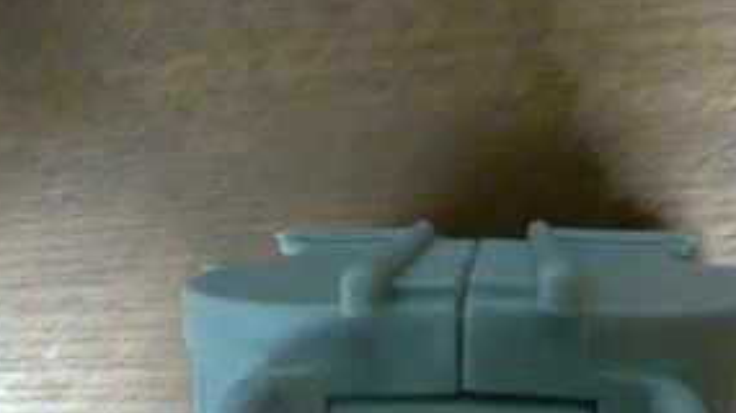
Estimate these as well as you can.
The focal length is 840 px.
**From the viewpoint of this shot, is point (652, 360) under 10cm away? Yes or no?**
yes

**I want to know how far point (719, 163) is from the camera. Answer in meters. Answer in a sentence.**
The distance from the camera to point (719, 163) is 0.107m.

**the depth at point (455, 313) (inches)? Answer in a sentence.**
The distance between the lens and point (455, 313) is 2.4in.

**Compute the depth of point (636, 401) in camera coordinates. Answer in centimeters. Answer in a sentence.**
Point (636, 401) sits 5.8cm from the camera.

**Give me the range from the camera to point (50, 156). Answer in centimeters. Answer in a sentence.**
Point (50, 156) is at a depth of 13.5cm.

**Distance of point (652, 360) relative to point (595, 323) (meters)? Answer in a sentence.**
From point (595, 323) to point (652, 360) it is 0.005m.

